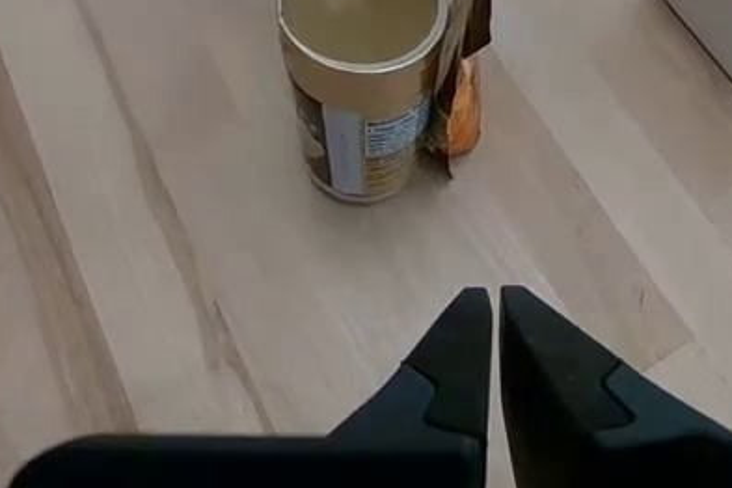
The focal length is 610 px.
1. What is the projected distance from the fingertips to the pouch at <470, 34> along the approach direction, in m? A rough figure will do. Digits only.
0.12
2. What depth would a depth sensor at the camera report for the tan-topped tub at <362, 71>, in m? A rough figure will do. Digits only.
0.19
3. Where is the tan-topped tub at <362, 71> vertically relative to where my hand is pointing, in the wrist camera image, in m? A rough figure will do.
0.03 up
